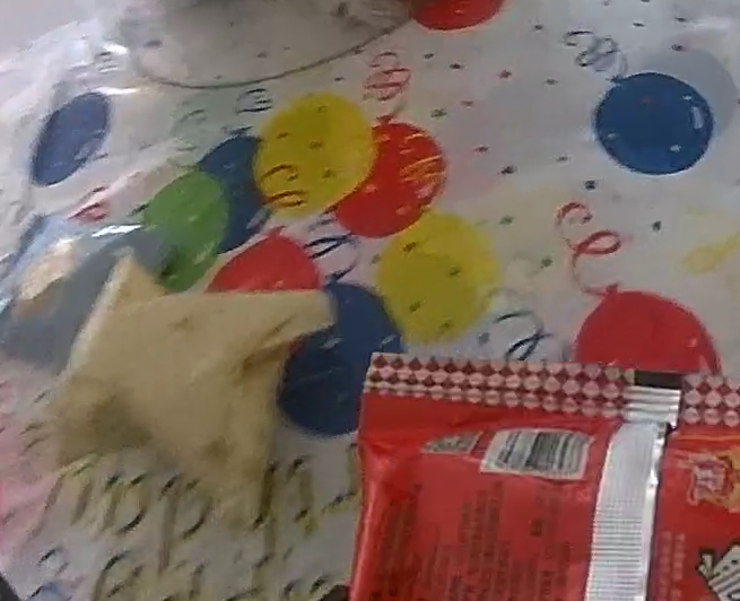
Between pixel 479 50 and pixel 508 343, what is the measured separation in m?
0.13

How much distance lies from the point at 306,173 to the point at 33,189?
0.14 metres

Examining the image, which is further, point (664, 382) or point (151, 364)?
point (151, 364)

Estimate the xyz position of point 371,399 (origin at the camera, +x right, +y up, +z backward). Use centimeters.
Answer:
(0.0, -1.9, -16.5)

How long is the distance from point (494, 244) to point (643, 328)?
0.05 meters

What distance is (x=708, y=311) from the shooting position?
0.716 ft

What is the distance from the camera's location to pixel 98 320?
23.2 cm

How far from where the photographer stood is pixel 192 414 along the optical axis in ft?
0.71

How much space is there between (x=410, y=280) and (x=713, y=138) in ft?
0.35

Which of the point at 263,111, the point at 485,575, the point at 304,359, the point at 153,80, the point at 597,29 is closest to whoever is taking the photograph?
the point at 485,575

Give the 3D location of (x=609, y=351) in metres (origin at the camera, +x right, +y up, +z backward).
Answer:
(0.064, -0.013, -0.221)

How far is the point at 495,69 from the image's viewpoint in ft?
0.97

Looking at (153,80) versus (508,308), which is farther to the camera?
(153,80)

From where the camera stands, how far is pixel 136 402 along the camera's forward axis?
220mm

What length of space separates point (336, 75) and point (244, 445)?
0.529 ft

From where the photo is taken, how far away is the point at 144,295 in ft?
0.78

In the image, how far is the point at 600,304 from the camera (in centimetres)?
23.0

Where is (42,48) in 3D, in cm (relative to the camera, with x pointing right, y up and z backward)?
(-18.1, 13.8, -41.9)

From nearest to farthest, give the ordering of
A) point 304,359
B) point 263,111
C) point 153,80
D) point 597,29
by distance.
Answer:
point 304,359 < point 597,29 < point 263,111 < point 153,80

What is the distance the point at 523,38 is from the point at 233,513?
0.19 meters

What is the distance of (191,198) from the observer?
30.6 cm

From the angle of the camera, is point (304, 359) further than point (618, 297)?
Yes

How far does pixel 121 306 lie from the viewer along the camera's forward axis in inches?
9.10
